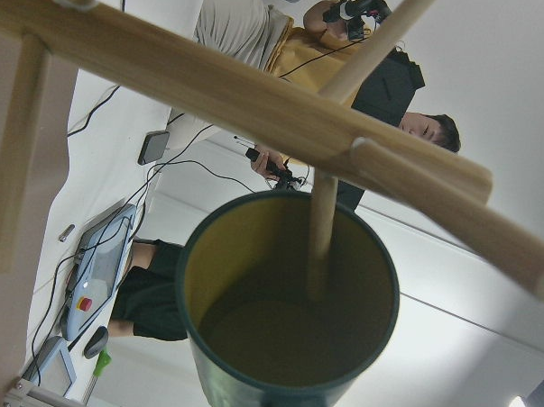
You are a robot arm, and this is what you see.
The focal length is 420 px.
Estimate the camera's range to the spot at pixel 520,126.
2.21 meters.
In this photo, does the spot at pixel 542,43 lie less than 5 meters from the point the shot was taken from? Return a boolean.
True
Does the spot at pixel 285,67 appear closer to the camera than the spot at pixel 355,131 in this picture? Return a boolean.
False
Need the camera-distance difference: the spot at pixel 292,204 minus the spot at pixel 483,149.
-2.12 meters.
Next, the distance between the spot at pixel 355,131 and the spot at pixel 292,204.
0.04 meters.
